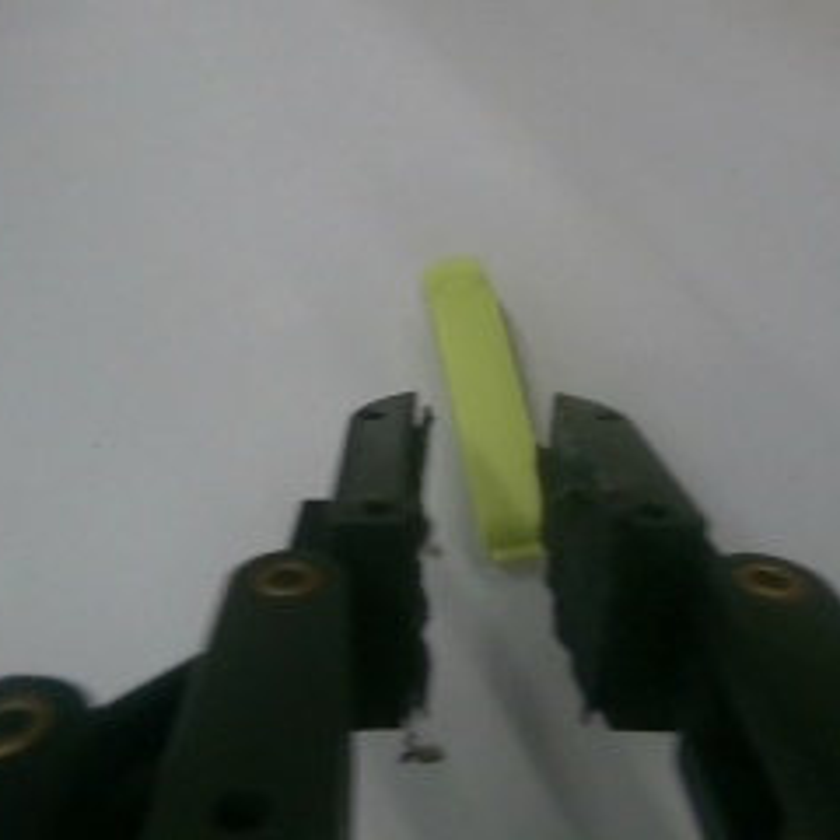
Would a ruler show the small lime-green strip located at <488, 407> as wider than 2.8 cm?
No.
